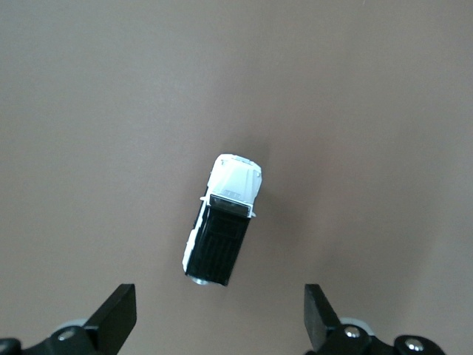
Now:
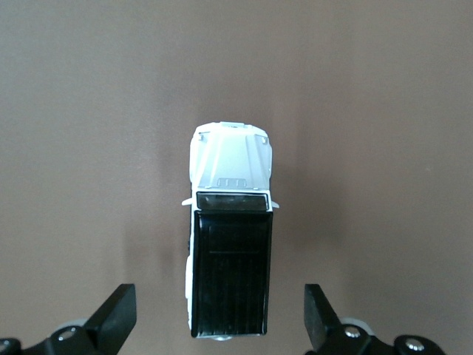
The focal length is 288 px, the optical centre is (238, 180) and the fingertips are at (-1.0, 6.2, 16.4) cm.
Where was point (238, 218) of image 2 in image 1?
[230, 216]
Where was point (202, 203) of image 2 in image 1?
[212, 202]
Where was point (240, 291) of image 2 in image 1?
[219, 257]
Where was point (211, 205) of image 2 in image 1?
[216, 204]
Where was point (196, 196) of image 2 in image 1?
[209, 196]
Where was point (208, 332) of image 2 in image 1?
[195, 275]
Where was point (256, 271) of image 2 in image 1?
[231, 249]
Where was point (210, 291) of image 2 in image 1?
[203, 252]
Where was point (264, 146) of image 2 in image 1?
[257, 178]
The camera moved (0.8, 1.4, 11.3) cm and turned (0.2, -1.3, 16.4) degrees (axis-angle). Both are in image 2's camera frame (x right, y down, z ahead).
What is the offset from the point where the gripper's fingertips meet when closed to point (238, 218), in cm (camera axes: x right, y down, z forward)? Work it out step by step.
In image 1: (230, 216)
Lens distortion: small
Without the rotation = (230, 216) rotated by (-0.2, 1.3, -16.4) degrees = (247, 217)
Shift in x = 247 - 238 = 9 px, too small to triangulate
Depth ≈ 15.3 cm
Right of the camera = (x - centre x) * depth / focal length = (238 - 238) * 15.3 / 288 = 0.0 cm
Down from the camera = (y - centre y) * depth / focal length = (218 - 180) * 15.3 / 288 = 2.0 cm
From the fingertips = (right, down, depth) - fingertips = (0.0, 2.0, 15.3) - (-1.0, 6.2, 16.4) = (1.0, -4.2, -1.1) cm
Is that point where the fingertips would close? no
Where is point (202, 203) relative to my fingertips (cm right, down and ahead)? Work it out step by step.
In image 1: (212, 202)
Lens distortion: small
Without the rotation = (212, 202) rotated by (-0.2, 1.3, -16.4) degrees = (226, 208)
Shift in x = 226 - 202 = 24 px
Pixels from centre = 226 - 238 = -12 px
Depth = (focal length * move right - pixels from centre * move ahead) / shift = (288 * 0.8 - (-12) * 11.3) / 24 = (230.4 - (-135.6)) / 24 = 366 / 24 = 15.2 cm
Right of the camera = (x - centre x) * depth / focal length = (202 - 238) * 15.2 / 288 = -1.9 cm
Down from the camera = (y - centre y) * depth / focal length = (203 - 180) * 15.2 / 288 = 1.2 cm
From the fingertips = (right, down, depth) - fingertips = (-1.9, 1.2, 15.2) - (-1.0, 6.2, 16.4) = (-0.9, -5.0, -1.2) cm
Is that point where the fingertips would close? no
